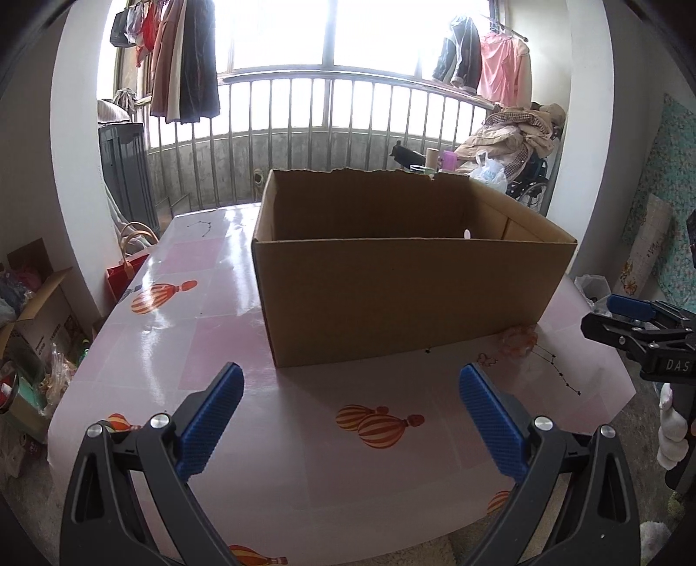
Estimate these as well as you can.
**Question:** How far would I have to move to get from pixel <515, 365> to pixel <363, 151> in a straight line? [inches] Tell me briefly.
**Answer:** The Euclidean distance from pixel <515, 365> to pixel <363, 151> measures 77.9 in.

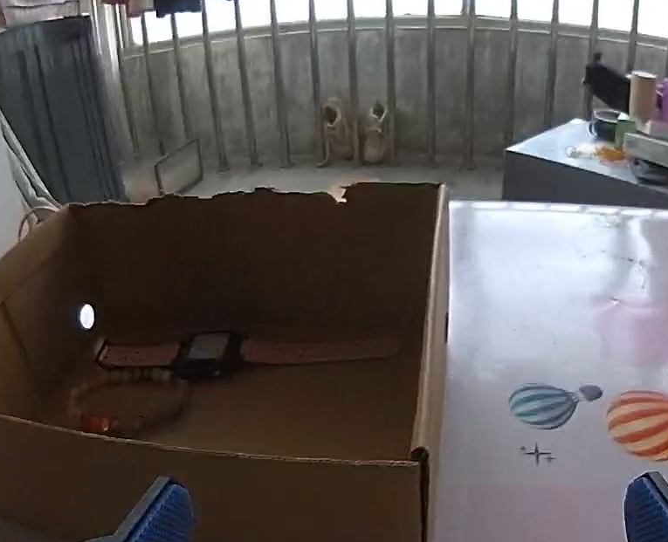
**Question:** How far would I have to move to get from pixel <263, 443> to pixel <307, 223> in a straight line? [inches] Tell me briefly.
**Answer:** The Euclidean distance from pixel <263, 443> to pixel <307, 223> measures 5.7 in.

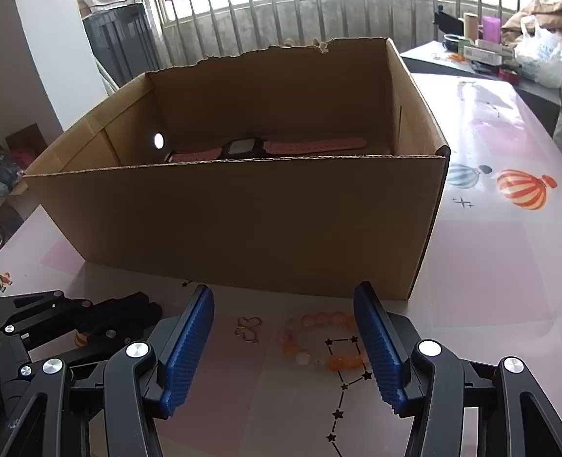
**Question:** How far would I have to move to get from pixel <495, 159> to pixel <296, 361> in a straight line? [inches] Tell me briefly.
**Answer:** The Euclidean distance from pixel <495, 159> to pixel <296, 361> measures 11.1 in.

